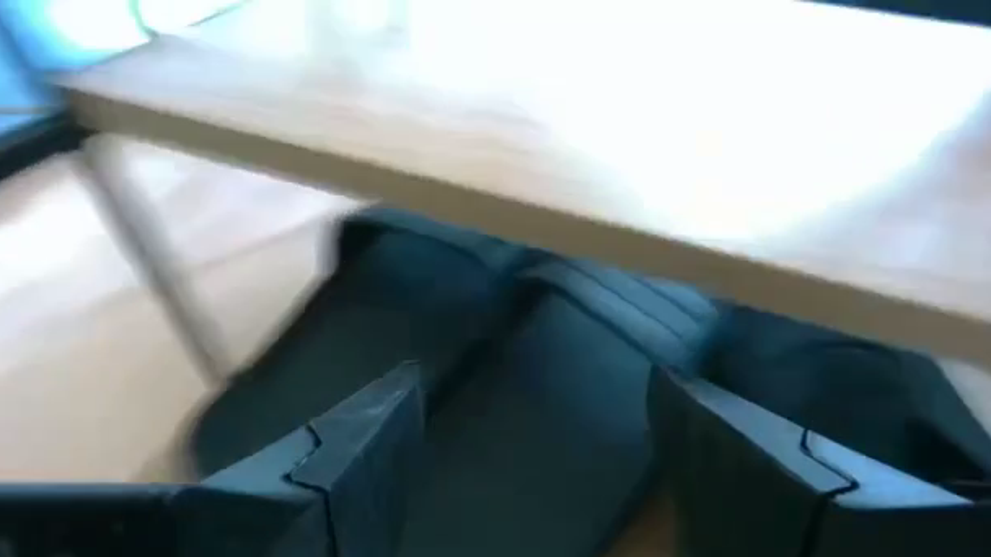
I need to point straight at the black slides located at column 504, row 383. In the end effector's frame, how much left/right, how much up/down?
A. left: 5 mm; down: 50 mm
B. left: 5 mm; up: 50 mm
A.
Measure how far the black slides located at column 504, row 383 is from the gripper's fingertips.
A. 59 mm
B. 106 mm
B.
